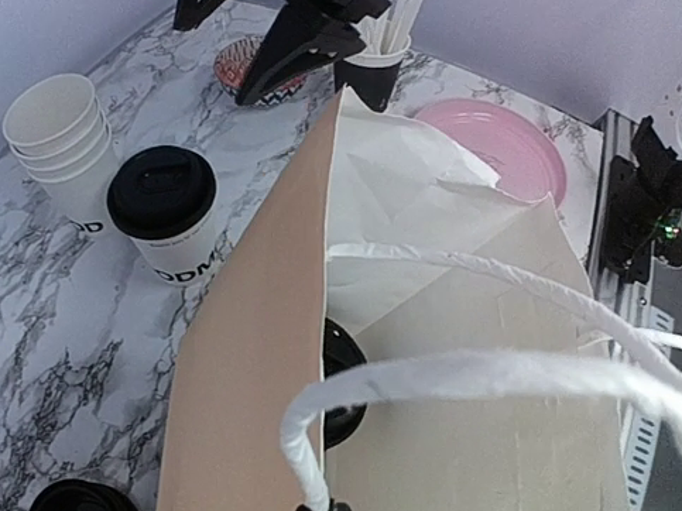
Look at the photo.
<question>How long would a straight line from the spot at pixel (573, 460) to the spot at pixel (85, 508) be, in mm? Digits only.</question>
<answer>336</answer>
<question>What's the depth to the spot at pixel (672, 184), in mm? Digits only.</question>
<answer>427</answer>
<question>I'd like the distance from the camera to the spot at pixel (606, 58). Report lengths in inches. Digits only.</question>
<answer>23.6</answer>
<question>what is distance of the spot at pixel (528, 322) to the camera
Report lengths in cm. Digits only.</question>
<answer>25.8</answer>
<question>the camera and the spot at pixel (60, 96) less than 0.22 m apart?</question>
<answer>no</answer>
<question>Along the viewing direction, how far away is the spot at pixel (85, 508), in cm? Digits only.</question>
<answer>29.1</answer>
